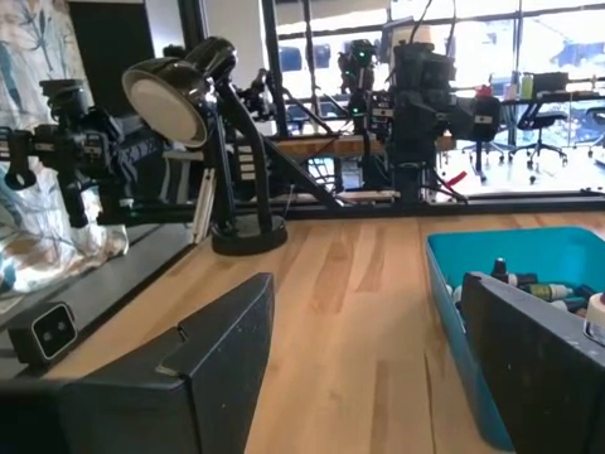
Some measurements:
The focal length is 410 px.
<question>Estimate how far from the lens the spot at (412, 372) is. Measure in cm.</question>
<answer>35.0</answer>
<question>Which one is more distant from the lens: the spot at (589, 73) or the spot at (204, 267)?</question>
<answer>spot at (589, 73)</answer>
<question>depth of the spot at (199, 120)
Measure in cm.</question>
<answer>54.5</answer>
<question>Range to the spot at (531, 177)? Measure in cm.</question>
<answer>331.6</answer>
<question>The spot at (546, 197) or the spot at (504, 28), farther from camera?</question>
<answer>spot at (504, 28)</answer>
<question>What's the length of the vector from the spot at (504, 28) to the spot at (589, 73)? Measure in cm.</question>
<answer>83.5</answer>
